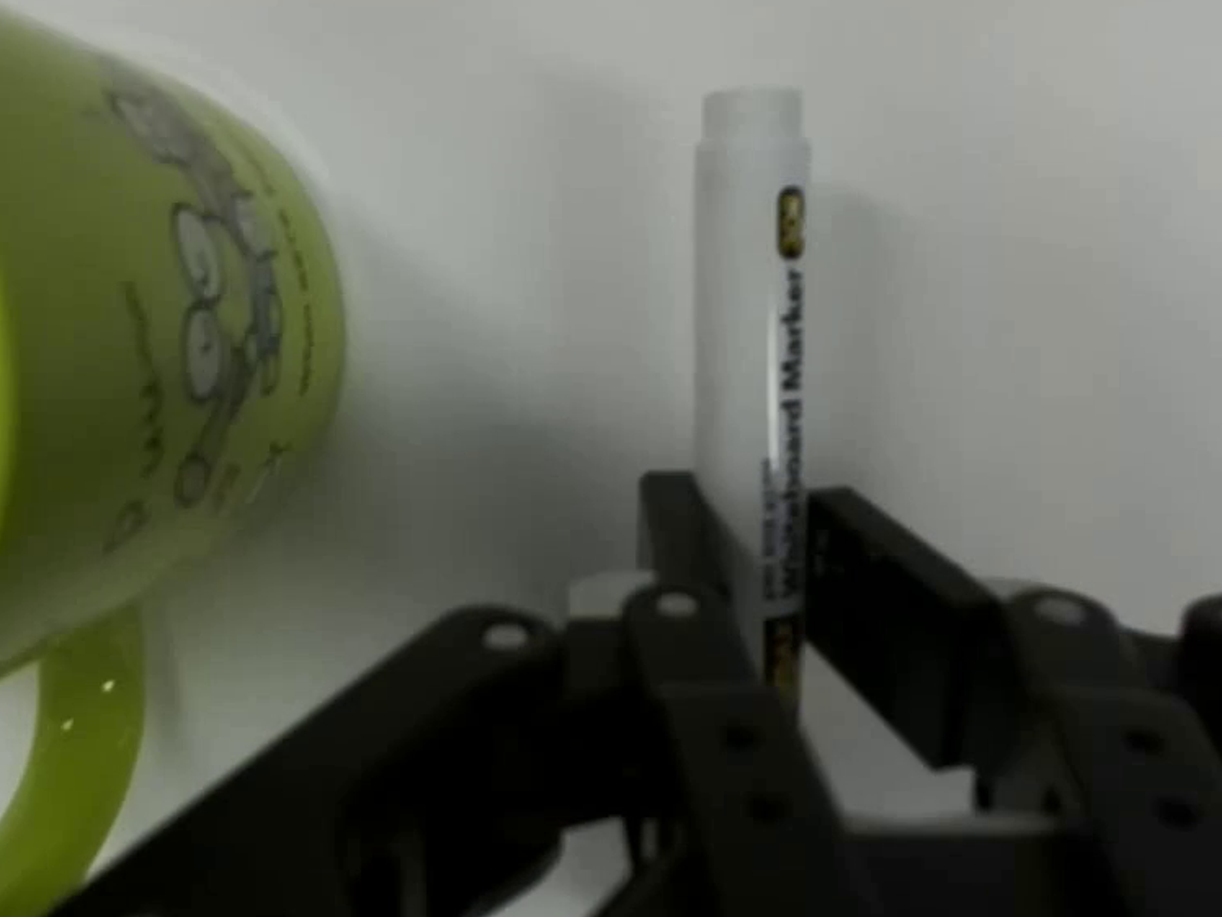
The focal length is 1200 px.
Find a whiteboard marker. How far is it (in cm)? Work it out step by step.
Position in the image: (750, 152)
Edges: (695, 393), (803, 394)
Apparent size = sqrt((803 - 695)**2 + (394 - 393)**2) = 108 px
Actual size ~ 1.4 cm
Depth = focal length * actual size / apparent size = 1200 * 1.4 / 108 = 15.6 cm
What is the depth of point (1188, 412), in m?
0.179
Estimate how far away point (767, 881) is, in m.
0.080
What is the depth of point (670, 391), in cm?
18.7
